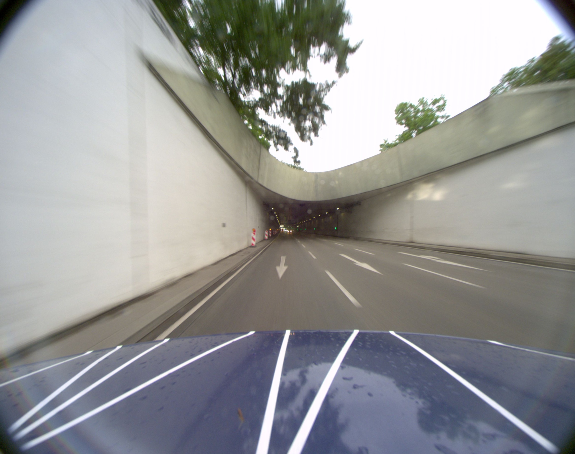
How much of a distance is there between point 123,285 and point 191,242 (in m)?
2.76

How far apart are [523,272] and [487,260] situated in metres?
2.29

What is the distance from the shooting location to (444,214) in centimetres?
1289

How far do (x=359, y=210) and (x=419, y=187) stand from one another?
12081mm

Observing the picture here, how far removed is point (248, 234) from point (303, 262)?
7472 mm

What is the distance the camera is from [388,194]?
19.7m

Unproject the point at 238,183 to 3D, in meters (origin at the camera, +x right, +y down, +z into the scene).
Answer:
(-3.21, -2.91, 12.88)

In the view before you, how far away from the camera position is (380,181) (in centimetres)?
1822

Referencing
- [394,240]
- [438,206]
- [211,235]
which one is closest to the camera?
[211,235]

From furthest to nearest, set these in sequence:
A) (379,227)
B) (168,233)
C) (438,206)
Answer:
(379,227)
(438,206)
(168,233)

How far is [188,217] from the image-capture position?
6259 millimetres

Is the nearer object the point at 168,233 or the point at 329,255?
the point at 168,233

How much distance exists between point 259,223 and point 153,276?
17.4 m

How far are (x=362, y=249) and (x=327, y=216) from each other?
32.3 meters

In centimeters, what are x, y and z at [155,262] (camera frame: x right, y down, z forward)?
(-312, 78, 474)

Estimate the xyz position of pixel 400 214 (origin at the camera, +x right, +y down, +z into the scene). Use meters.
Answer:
(9.80, -1.34, 17.77)

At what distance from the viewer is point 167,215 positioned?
524 centimetres

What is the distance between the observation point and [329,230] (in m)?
45.0

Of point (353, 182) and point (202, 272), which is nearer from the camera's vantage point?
point (202, 272)

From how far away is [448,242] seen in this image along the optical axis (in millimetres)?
12549

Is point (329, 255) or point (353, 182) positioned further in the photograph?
point (353, 182)

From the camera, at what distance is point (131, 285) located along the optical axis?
3995mm

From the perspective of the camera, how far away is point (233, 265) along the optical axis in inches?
345
